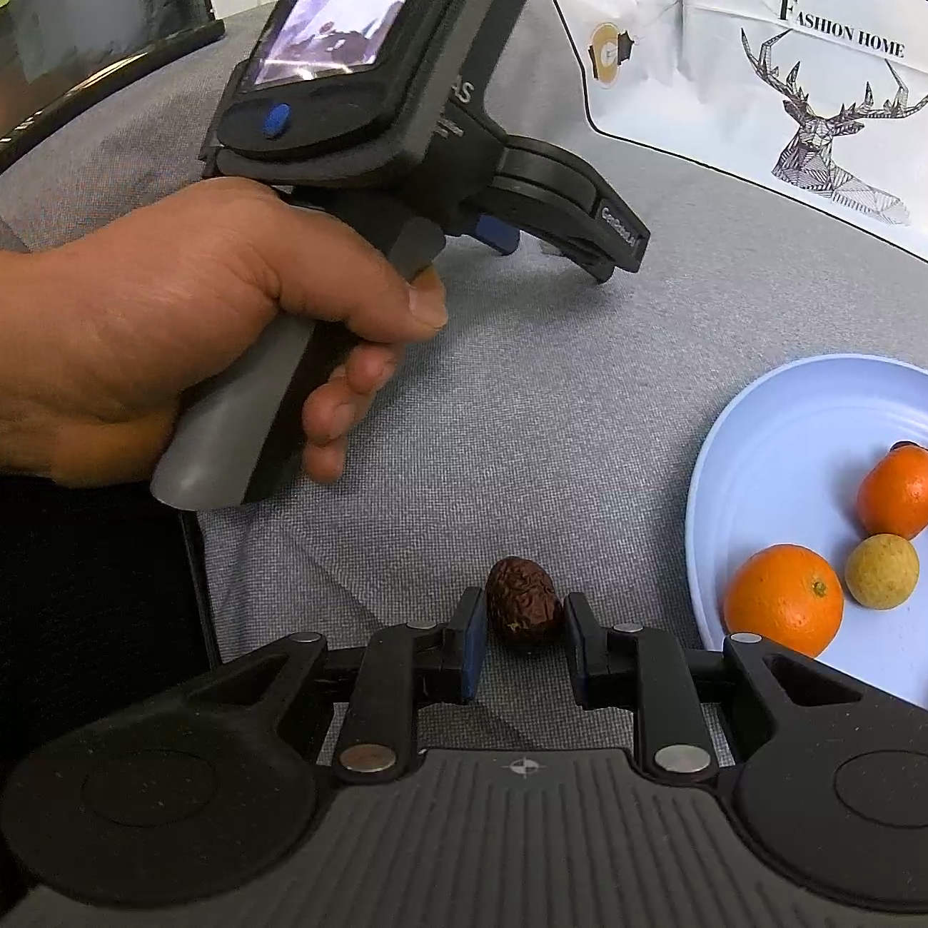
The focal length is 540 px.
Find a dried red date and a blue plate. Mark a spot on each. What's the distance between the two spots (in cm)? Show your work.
Dried red date: pixel (525, 610), depth ~ 13.4 cm
Blue plate: pixel (787, 455), depth ~ 19.4 cm
Gap in the image plane ~ 11.1 cm
Depth gap = 19.4 - 13.4 = 6.0 cm
Straight-line distance = sqrt(gap in the image plane**2 + depth gap**2) = sqrt(11.1**2 + 6.0**2) = 12.6 cm
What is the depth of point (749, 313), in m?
0.25
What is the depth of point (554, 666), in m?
0.15
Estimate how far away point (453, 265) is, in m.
0.29
